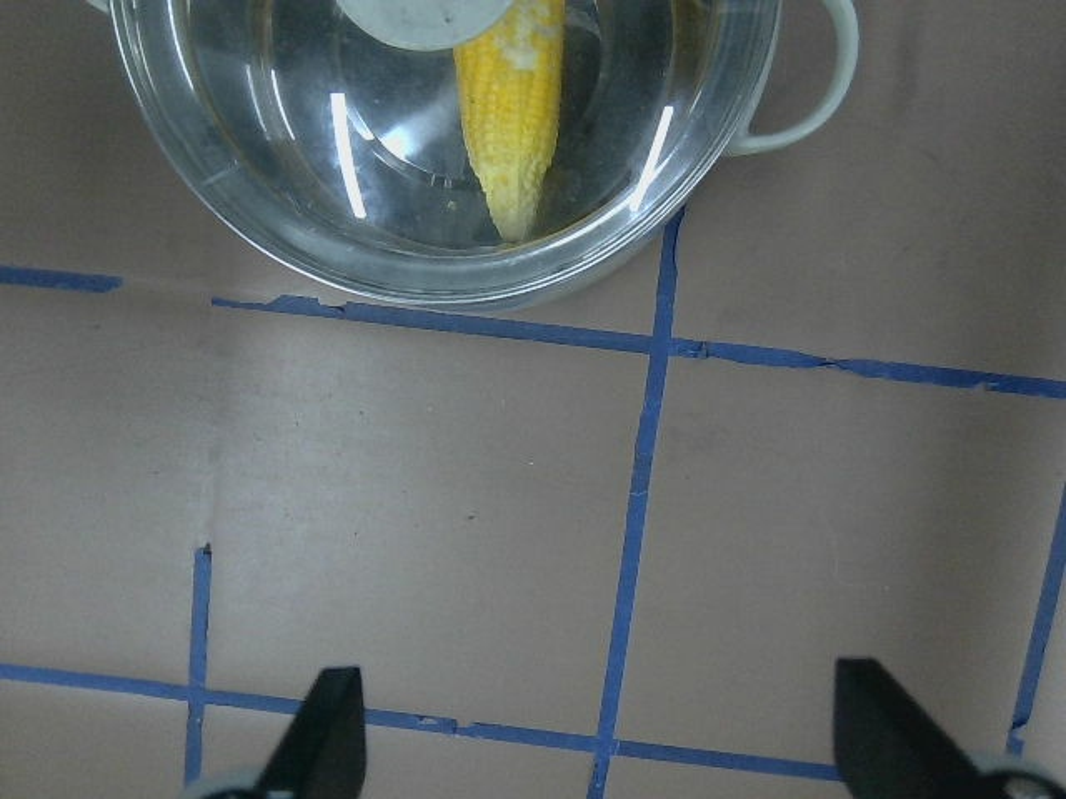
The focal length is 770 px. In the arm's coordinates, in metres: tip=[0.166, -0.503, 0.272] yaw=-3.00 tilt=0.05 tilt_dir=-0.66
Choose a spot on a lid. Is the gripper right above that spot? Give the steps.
Lid: pixel (490, 167)
Going straight down, the gripper lands at: (577, 466)
Gap right in the picture ~ -0.035 m
Gap up in the picture ~ 0.145 m
Picture right, in the arm's axes = (cos(yaw), sin(yaw)) = (cos(-3.00), sin(-3.00)) = (-0.990, -0.141)
Picture up, in the arm's axes = (-sin(yaw), cos(yaw)) = (0.141, -0.990)
Move = gap right * picture right + gap up * picture up = -0.035 * (-0.990, -0.141) + 0.145 * (0.141, -0.990) = (0.055, -0.139) m
New position = tip + move = (0.166, -0.503) + (0.055, -0.139) = (0.221, -0.642) m
Length of the move = sqrt(0.055**2 + (-0.139)**2) = 0.149 m
Lined up (within 0.02 m)? 0.149 >= 0.02, so no
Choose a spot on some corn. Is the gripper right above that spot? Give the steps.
Corn: pixel (508, 70)
Going straight down, the gripper lands at: (577, 466)
Gap right in the picture ~ -0.025 m
Gap up in the picture ~ 0.181 m
Picture right, in the arm's axes = (cos(yaw), sin(yaw)) = (cos(-3.00), sin(-3.00)) = (-0.990, -0.141)
Picture up, in the arm's axes = (-sin(yaw), cos(yaw)) = (0.141, -0.990)
Move = gap right * picture right + gap up * picture up = -0.025 * (-0.990, -0.141) + 0.181 * (0.141, -0.990) = (0.050, -0.176) m
New position = tip + move = (0.166, -0.503) + (0.050, -0.176) = (0.216, -0.679) m
Length of the move = sqrt(0.050**2 + (-0.176)**2) = 0.183 m
Lined up (within 0.02 m)? 0.183 >= 0.02, so no
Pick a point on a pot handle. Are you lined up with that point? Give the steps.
Pot handle: pixel (745, 142)
Going straight down, the gripper lands at: (577, 466)
Gap right in the picture ~ 0.066 m
Gap up in the picture ~ 0.143 m
Picture right, in the arm's axes = (cos(yaw), sin(yaw)) = (cos(-3.00), sin(-3.00)) = (-0.990, -0.141)
Picture up, in the arm's axes = (-sin(yaw), cos(yaw)) = (0.141, -0.990)
Move = gap right * picture right + gap up * picture up = 0.066 * (-0.990, -0.141) + 0.143 * (0.141, -0.990) = (-0.045, -0.151) m
New position = tip + move = (0.166, -0.503) + (-0.045, -0.151) = (0.121, -0.654) m
Length of the move = sqrt((-0.045)**2 + (-0.151)**2) = 0.158 m
Lined up (within 0.02 m)? 0.158 >= 0.02, so no
